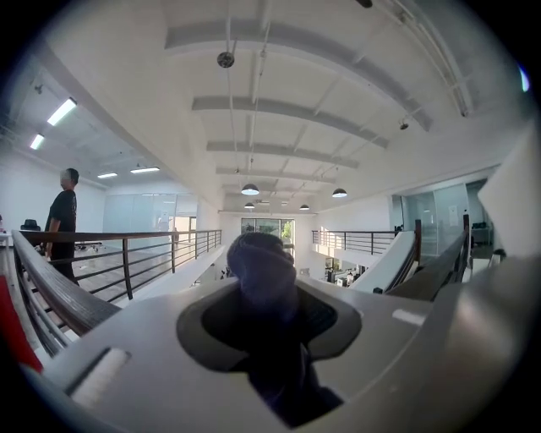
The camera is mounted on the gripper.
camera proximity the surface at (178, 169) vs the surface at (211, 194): the surface at (178, 169)
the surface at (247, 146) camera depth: 9.3 feet
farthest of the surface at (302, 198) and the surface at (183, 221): the surface at (302, 198)
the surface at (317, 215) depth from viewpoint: 20.1 feet
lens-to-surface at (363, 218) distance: 11.4 feet
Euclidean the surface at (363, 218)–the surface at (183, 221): 18.1 feet
